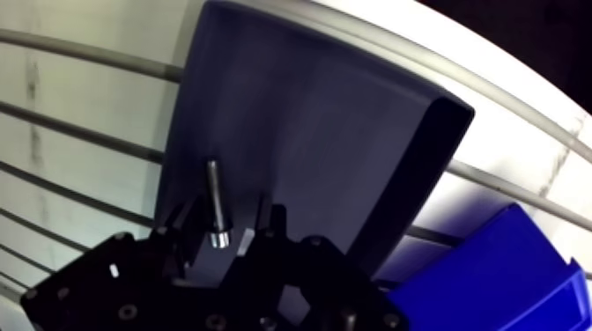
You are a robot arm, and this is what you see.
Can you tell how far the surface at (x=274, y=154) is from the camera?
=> 17.3 centimeters
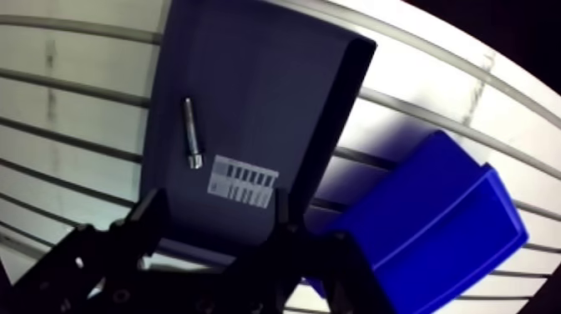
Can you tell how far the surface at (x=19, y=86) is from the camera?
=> 21.1 centimeters
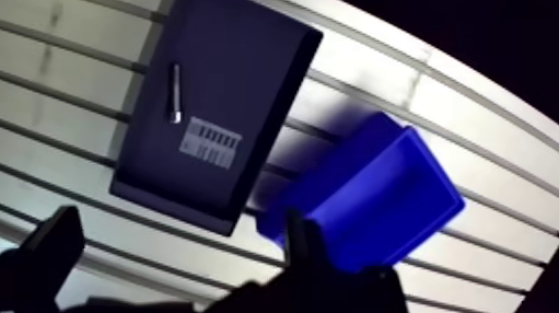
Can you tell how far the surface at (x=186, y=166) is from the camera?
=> 39.2 centimeters
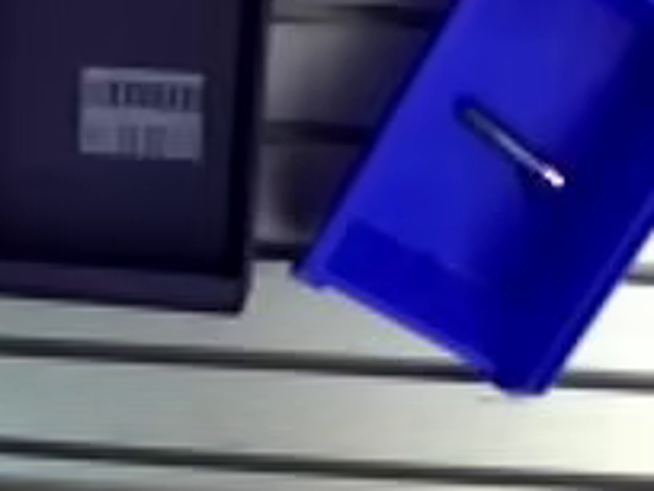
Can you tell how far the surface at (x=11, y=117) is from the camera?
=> 50.1 centimeters
